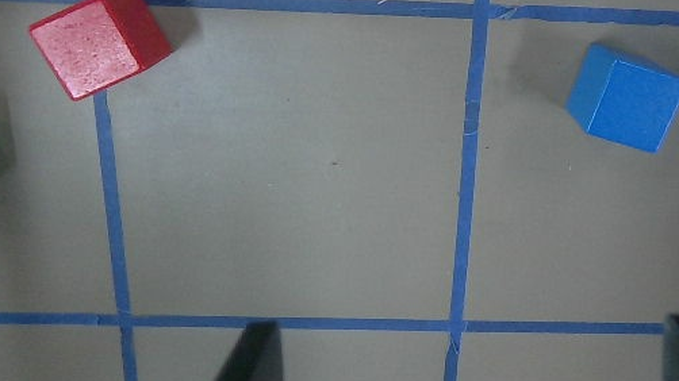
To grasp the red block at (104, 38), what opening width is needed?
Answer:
6.5 centimetres
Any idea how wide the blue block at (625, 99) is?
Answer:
6.6 centimetres
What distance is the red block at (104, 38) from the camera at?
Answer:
35.5 centimetres
